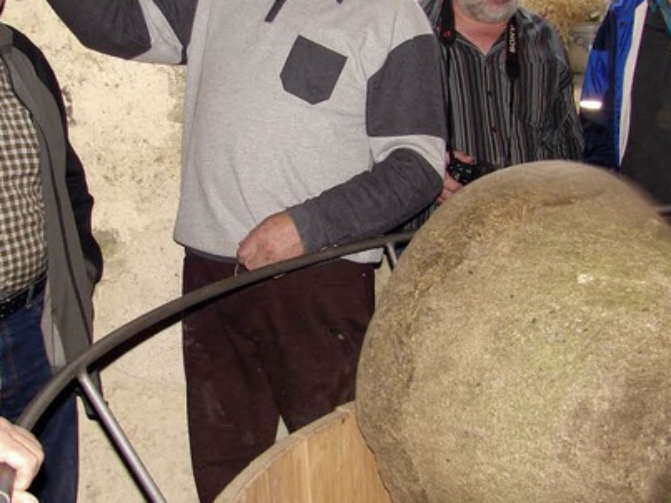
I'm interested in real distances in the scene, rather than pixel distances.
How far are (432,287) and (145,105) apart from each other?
3.72ft

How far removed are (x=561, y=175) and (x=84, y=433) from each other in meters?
1.48

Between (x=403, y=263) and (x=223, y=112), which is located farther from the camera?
(x=223, y=112)

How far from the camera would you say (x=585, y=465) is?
1568 millimetres

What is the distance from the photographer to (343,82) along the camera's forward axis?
7.83 feet

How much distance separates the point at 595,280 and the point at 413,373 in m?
0.33

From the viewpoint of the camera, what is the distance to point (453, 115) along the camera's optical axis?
2948 millimetres

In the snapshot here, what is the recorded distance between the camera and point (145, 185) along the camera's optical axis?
266 cm

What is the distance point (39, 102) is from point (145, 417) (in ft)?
3.02

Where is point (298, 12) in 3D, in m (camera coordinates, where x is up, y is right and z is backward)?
(0.57, -0.09, -2.42)

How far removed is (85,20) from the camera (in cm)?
240

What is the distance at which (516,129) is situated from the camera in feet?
9.72

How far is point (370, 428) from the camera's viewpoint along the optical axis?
1.85 metres

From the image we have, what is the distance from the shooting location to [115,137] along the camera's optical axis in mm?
2623

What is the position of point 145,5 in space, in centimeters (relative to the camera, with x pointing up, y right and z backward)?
(60, -46, -245)

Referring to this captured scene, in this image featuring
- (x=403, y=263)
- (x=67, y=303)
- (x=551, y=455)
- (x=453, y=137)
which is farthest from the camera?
(x=453, y=137)

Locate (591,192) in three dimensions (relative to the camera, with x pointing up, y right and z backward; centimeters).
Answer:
(11, 47, -190)

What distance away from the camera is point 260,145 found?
93.4 inches

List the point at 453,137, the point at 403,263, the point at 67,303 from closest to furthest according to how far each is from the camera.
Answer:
1. the point at 403,263
2. the point at 67,303
3. the point at 453,137

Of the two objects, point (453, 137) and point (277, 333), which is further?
point (453, 137)

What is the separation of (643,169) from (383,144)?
110cm

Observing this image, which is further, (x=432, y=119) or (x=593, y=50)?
(x=593, y=50)

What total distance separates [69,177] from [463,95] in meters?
1.16
